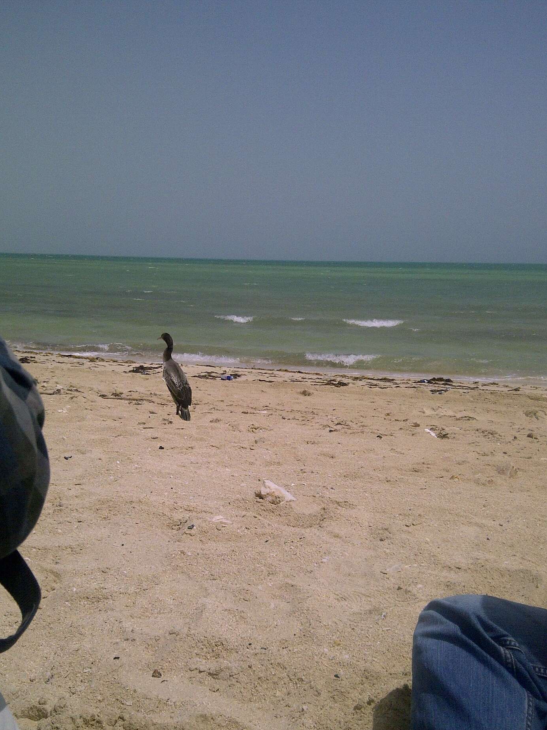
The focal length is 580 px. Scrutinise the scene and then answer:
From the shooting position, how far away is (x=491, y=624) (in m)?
1.79

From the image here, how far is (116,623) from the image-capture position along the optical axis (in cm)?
230

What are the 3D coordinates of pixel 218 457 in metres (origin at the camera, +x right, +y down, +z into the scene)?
(-0.41, 0.70, 4.42)

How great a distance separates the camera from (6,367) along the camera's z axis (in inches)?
40.5

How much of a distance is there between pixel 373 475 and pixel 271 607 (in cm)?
192

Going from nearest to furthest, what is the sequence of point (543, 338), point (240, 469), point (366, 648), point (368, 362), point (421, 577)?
point (366, 648) < point (421, 577) < point (240, 469) < point (368, 362) < point (543, 338)

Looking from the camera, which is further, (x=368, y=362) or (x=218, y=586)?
(x=368, y=362)

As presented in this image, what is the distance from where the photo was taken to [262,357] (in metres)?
12.1

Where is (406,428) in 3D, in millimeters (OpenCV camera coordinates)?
(1363, 650, 5984)

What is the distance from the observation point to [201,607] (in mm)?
2422

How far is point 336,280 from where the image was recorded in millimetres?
50306

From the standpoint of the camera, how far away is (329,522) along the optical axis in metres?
3.31

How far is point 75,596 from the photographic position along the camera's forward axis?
8.03 feet

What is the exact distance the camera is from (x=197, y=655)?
2.17 m

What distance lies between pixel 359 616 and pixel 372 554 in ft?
1.85

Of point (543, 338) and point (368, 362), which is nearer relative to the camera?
point (368, 362)

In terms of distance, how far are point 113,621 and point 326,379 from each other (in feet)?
25.0

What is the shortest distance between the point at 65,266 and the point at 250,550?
71028 mm

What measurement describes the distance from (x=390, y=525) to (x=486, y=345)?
458 inches

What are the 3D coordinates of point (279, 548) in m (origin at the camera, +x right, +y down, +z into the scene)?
(0.03, 0.92, 2.95)

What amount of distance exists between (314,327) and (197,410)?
10.3m

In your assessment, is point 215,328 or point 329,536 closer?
point 329,536

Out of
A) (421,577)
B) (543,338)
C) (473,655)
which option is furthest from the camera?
(543,338)
